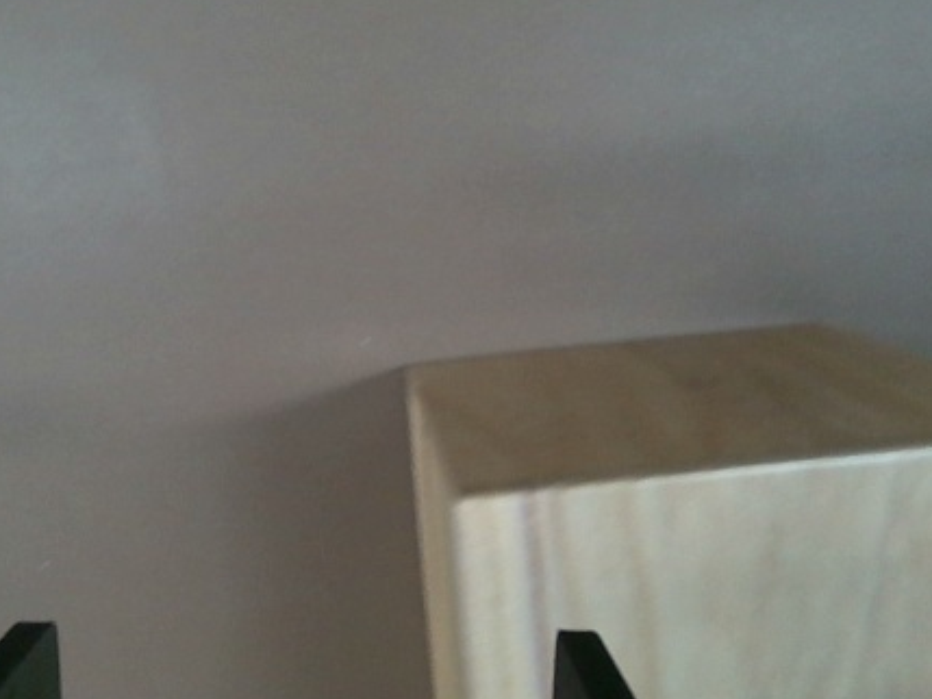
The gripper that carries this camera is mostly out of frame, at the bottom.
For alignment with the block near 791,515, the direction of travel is right.
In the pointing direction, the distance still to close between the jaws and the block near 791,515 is 6.1 inches.
